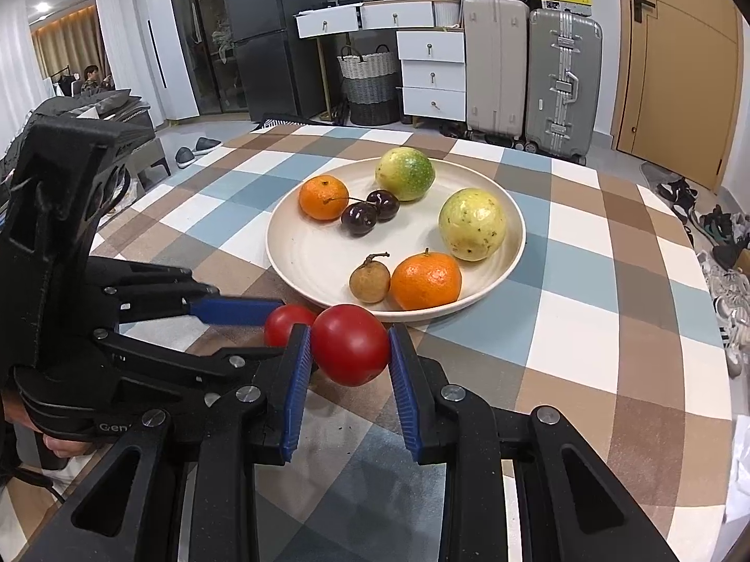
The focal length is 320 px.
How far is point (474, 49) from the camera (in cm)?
114.9
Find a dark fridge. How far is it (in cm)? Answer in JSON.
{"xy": [279, 80], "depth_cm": 179.4}
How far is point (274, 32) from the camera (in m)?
1.57
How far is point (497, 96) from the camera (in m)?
1.24
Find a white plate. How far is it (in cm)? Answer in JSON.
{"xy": [314, 256], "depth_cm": 24.7}
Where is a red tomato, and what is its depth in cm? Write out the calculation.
Position in the image: (349, 343)
Opposite edges: (319, 314), (379, 374)
Size in the image = √((379 − 319)² + (374 − 314)²) = 85 px
True size ≈ 3.1 cm
Distance from the camera = focal length × true size / size in the image = 320 × 3.1 / 85 = 11.7 cm
